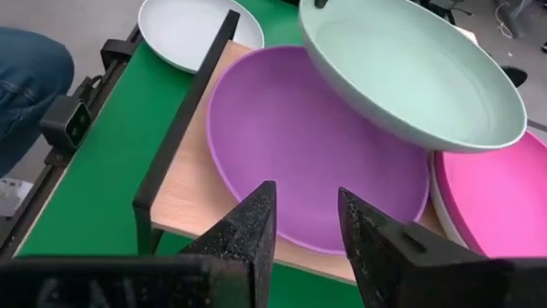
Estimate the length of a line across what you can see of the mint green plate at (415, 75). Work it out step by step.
Actual size ≈ 19.1 cm
Opposite edges: (299, 4), (519, 139)
Size in pixels = √((519 − 299)² + (139 − 4)²) = 258 px
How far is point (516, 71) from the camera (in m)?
0.71
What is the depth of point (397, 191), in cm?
26.1
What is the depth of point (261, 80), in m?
0.27
